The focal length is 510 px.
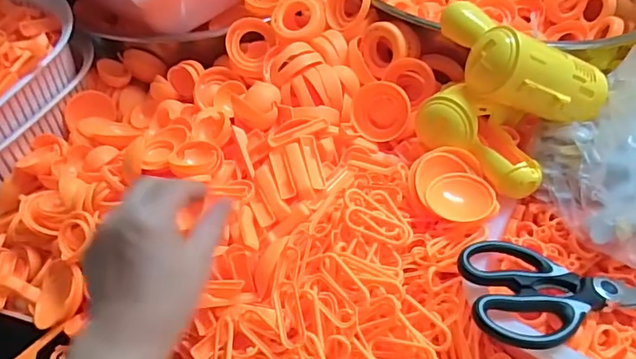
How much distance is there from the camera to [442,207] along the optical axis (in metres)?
0.404

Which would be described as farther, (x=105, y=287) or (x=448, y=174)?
(x=448, y=174)

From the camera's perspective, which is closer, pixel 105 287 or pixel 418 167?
pixel 105 287

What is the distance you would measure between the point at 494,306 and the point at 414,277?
0.070 metres

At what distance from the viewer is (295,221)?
0.441 meters

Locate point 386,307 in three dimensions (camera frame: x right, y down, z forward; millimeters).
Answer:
(51, 96, 378)

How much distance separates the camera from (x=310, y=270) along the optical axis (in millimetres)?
411

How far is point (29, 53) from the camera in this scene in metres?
0.534

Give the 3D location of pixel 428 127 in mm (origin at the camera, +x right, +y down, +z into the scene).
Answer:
(97, -45, 443)

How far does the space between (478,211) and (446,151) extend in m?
0.060

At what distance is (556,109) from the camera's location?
42.8 cm

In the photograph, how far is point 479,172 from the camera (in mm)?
429

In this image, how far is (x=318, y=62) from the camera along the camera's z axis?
0.534 metres

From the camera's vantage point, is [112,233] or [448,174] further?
[448,174]

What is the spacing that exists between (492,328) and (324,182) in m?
0.192

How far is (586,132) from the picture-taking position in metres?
0.425

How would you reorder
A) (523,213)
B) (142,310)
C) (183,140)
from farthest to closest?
(183,140), (523,213), (142,310)

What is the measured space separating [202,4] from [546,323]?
499 millimetres

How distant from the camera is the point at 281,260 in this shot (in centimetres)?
41.4

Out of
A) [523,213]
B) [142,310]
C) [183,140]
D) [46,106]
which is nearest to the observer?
[142,310]

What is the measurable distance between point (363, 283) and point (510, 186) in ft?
0.474

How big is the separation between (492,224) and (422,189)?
0.063m

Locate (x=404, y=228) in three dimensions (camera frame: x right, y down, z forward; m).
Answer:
(0.071, 0.040, 0.411)
